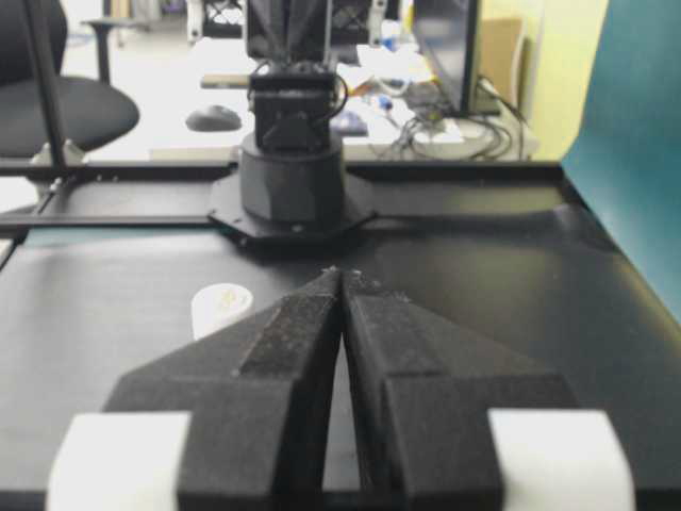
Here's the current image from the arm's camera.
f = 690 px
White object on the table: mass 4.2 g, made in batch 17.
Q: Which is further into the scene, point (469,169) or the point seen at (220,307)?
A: My answer is point (469,169).
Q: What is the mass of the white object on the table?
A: The white object has a mass of 4.2 g.
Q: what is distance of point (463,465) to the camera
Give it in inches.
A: Around 3.0 in.
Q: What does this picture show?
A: It shows a view past a gripper's fingers of a black work table with a small white object and a black robot base on it, in an office-like room.
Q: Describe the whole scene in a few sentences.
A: A dark gripper with white patches on its fingers points over a black table, where a small white rounded object sits to the left. A black robot base stands at the far edge of the table. Behind it are a cluttered desk with cables and a monitor, and a black office chair.
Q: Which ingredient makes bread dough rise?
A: Yeast
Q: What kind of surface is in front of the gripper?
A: A flat black tabletop
